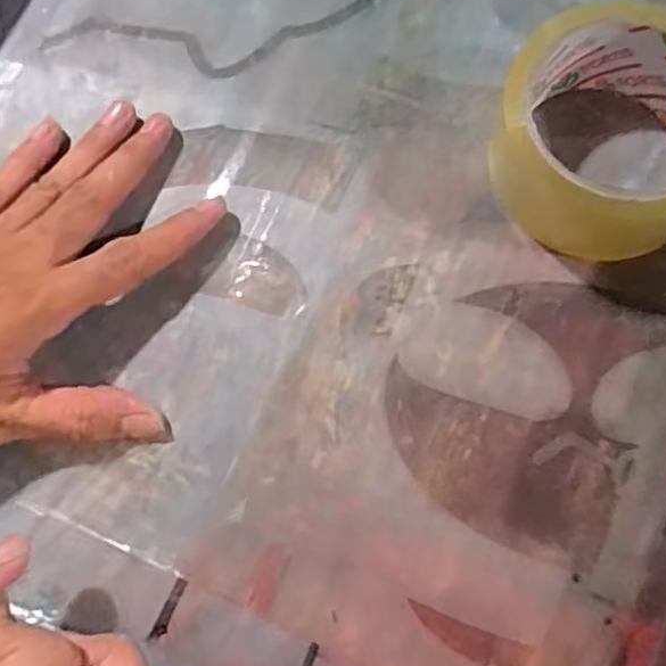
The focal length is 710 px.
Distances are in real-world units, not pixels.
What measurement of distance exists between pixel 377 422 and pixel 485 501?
0.179 ft

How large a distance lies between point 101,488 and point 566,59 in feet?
0.890

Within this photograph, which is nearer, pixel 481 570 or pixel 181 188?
pixel 481 570

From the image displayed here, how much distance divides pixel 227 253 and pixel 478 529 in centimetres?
16.3

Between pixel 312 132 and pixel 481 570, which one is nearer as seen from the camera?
pixel 481 570

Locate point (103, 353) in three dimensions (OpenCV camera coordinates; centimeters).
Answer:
(-10.1, 0.9, 31.8)

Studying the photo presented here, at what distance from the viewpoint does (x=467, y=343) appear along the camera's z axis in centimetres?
30.6

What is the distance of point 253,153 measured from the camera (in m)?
0.334

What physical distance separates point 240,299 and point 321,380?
0.053m

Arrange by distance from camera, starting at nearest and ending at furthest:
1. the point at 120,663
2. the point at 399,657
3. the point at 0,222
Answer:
the point at 120,663 < the point at 399,657 < the point at 0,222

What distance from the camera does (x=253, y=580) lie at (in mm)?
292

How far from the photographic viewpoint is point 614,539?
28.2cm

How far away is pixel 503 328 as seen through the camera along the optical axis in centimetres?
30.7

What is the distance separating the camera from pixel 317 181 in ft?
1.078

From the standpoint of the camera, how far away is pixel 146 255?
0.995 ft

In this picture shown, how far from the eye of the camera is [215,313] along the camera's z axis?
12.68 inches

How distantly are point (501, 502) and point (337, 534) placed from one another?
68 millimetres

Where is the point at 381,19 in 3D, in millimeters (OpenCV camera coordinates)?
(24, -155, 343)

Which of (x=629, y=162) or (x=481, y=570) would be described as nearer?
(x=481, y=570)

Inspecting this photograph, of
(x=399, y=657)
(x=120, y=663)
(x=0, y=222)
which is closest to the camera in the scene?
(x=120, y=663)

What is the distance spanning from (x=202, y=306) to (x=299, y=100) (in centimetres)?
11.0

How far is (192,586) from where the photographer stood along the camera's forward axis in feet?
0.962

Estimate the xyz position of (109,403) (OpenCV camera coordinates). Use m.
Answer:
(-0.092, 0.029, 0.300)
